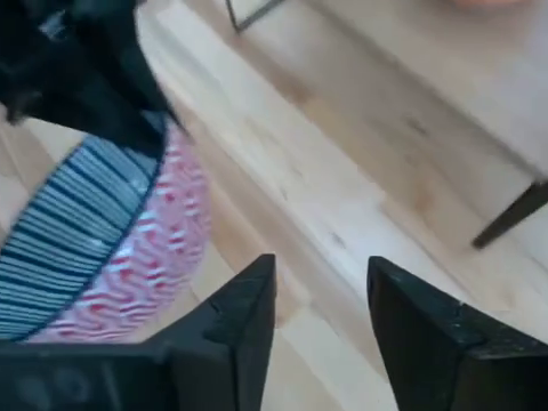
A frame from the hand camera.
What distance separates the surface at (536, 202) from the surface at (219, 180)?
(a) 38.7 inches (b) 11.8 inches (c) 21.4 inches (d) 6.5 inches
b
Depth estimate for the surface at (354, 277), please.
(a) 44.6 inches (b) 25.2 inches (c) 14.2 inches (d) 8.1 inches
c
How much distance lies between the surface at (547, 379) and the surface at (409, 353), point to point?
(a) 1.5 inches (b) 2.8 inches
a
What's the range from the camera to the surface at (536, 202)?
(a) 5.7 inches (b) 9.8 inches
b
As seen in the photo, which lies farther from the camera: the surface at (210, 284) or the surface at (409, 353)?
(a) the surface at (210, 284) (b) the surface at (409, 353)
a
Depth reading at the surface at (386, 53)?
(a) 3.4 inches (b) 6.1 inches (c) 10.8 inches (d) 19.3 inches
c
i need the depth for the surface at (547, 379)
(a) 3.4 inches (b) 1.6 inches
b
